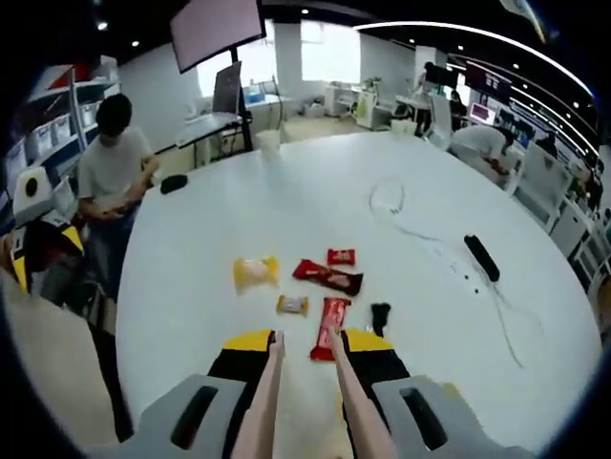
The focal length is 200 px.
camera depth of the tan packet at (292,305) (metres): 0.258
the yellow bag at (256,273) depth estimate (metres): 0.286
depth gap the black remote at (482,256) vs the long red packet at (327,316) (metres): 0.045
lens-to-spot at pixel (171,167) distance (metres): 2.656
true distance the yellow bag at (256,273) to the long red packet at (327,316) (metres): 0.121
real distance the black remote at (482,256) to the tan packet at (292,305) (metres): 0.359
